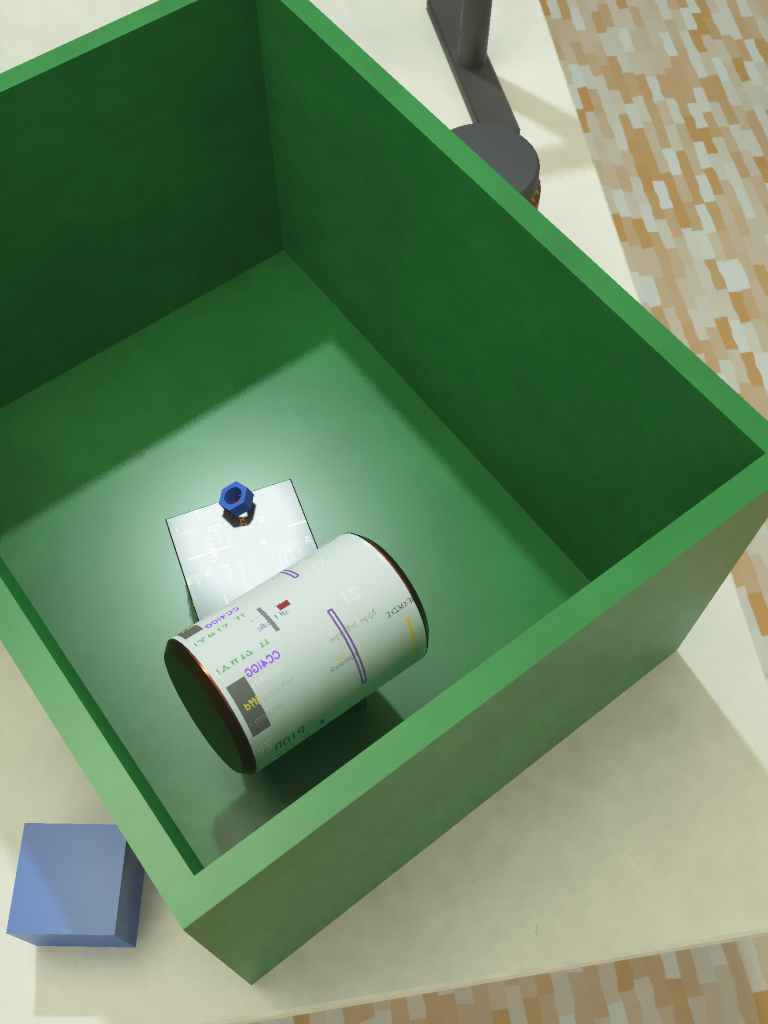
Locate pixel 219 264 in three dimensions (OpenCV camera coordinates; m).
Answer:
(-0.113, -0.170, 0.741)

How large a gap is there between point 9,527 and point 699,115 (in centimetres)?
162.2

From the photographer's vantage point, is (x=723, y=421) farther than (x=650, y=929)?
No

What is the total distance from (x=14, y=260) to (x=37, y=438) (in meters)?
0.123

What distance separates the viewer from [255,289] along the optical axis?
2.483 feet

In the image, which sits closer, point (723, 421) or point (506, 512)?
point (723, 421)

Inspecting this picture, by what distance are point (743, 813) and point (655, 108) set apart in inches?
63.23

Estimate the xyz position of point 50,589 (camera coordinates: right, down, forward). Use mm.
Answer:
(-200, 46, 649)

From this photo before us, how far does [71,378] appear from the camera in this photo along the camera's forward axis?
2.364 ft

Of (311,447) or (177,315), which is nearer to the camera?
(311,447)

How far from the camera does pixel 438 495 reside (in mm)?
680

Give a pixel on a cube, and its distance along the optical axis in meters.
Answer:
[76,887], 0.522 meters

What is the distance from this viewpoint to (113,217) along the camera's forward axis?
0.648m

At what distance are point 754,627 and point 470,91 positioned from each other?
88.6 centimetres

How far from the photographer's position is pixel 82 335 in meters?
0.707

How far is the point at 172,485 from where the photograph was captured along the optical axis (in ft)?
2.240

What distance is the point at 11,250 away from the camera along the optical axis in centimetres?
61.7

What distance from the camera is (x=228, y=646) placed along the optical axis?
1.583 ft
